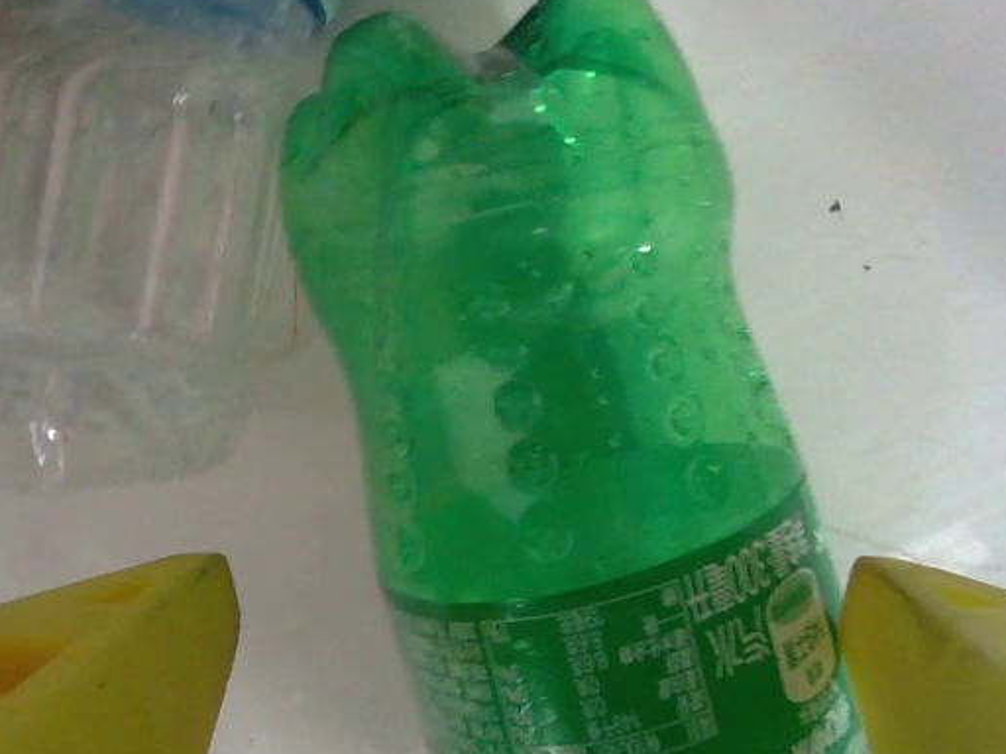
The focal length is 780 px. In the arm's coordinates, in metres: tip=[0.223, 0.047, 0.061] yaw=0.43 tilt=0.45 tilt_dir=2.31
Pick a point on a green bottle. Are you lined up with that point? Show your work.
Green bottle: pixel (608, 574)
Spot straight below the gripper: (539, 596)
Offset right in the picture ≈ 0.008 m
Offset up in the picture ≈ 0.006 m
Picture right, in the arm's axes = (cos(yaw), sin(yaw)) = (cos(0.43), sin(0.43)) = (0.909, 0.417)
Picture up, in the arm's axes = (-sin(yaw), cos(yaw)) = (-0.417, 0.909)
Move = offset right · picture right + offset up · picture up = 0.008 · (0.909, 0.417) + 0.006 · (-0.417, 0.909) = (0.005, 0.009) m
Goal = tip + move = (0.223, 0.047) + (0.005, 0.009) = (0.228, 0.056) m
Length of the move = √(0.005² + 0.009²) = 0.010 m
Lined up (within 0.02 m)? 0.010 < 0.02, so yes
